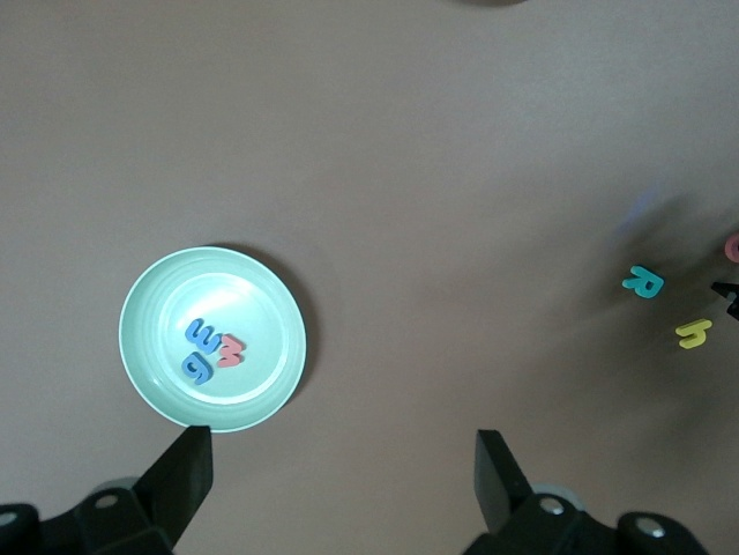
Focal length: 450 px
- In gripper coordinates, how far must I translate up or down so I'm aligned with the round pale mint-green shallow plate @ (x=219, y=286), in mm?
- 31 mm up
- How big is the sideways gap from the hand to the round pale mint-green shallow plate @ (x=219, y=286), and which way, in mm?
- 153 mm to the left
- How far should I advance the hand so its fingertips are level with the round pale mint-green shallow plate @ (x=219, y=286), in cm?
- 31.5 cm
